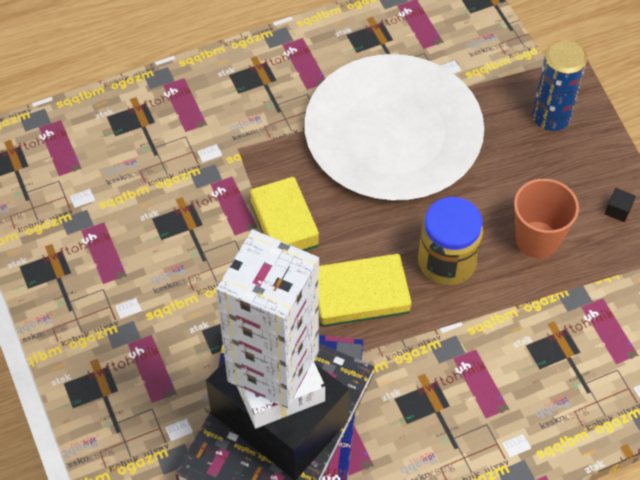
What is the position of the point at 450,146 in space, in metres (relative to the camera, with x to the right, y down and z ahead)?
(0.173, -0.124, 1.814)

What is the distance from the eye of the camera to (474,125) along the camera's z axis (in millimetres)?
1823

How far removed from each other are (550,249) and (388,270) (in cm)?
20.5

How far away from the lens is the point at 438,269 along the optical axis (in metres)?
1.681

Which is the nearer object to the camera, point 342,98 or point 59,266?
point 59,266

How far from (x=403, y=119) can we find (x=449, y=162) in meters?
0.095

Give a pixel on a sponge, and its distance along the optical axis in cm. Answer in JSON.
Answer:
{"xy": [362, 290], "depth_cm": 167.9}

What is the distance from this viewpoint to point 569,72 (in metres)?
1.724

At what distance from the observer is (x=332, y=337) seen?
1.643 m

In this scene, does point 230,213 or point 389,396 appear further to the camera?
point 230,213

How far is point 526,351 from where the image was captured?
65.65 inches

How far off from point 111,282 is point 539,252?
0.537m

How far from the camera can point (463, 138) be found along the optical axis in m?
1.816

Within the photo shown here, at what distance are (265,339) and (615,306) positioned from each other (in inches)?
22.32

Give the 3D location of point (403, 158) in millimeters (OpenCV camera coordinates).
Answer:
(110, -107, 1809)

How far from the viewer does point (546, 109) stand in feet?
5.897

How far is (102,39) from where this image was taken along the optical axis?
119.54 inches
